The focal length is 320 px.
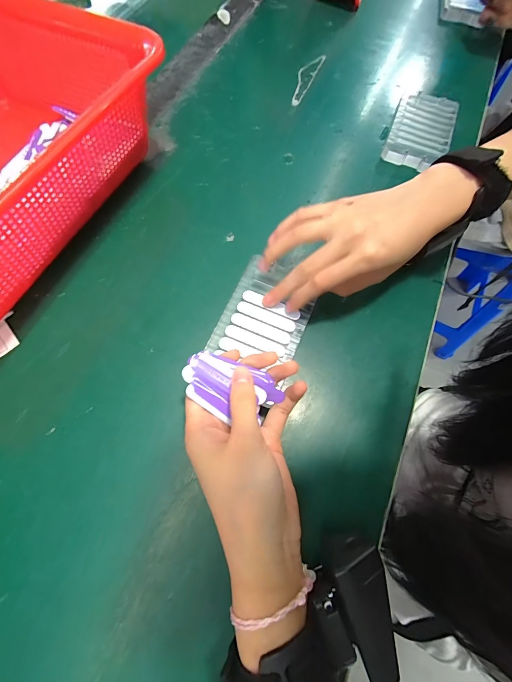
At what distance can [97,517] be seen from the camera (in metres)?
0.218

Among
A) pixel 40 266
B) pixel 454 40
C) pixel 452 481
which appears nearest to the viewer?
pixel 40 266

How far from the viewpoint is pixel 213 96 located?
395 millimetres

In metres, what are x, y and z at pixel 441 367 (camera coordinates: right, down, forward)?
(0.681, 0.098, 1.162)

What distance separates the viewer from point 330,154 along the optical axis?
0.368 meters

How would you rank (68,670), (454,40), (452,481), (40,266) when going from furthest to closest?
(454,40) → (452,481) → (40,266) → (68,670)

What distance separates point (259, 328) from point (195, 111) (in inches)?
11.96

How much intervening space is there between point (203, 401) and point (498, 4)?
24.86 inches

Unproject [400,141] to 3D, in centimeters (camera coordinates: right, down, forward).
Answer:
(16.8, -23.2, 36.9)

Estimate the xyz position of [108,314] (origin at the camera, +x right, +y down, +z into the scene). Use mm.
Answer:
(-126, -22, 269)

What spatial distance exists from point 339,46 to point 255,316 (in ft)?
1.473

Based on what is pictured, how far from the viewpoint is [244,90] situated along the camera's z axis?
0.411m

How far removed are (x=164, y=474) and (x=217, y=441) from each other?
76mm

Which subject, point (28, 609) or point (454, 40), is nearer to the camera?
point (28, 609)

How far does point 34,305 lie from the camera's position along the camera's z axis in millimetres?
270

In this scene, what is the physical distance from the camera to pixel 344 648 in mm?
168

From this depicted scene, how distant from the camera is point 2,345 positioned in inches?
10.00

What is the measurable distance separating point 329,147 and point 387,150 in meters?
0.065

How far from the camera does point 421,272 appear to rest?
0.308 meters

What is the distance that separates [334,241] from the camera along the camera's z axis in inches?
9.07

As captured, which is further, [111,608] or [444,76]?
[444,76]

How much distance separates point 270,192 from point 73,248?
205mm

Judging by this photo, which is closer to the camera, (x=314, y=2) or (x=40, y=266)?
(x=40, y=266)
